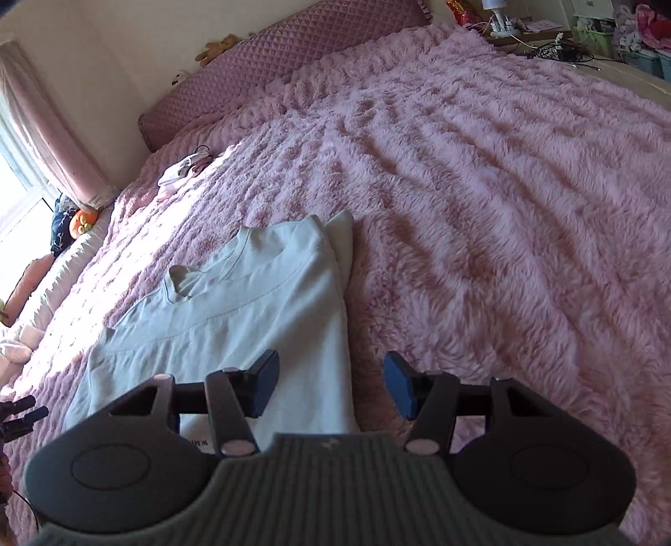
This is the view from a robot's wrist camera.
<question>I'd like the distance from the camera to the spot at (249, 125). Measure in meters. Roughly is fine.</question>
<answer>Close to 1.33 m.</answer>
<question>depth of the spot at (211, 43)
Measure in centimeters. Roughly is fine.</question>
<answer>It's 157 cm away.</answer>
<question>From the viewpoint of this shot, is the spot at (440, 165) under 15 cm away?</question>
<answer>No</answer>
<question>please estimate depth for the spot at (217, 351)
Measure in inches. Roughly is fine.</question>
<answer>Somewhere near 12 in.</answer>
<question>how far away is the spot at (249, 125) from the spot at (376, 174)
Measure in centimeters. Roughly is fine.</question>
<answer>I'd say 121 cm.</answer>
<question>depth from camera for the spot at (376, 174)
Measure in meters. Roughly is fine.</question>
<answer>It's roughly 0.39 m from the lens.</answer>
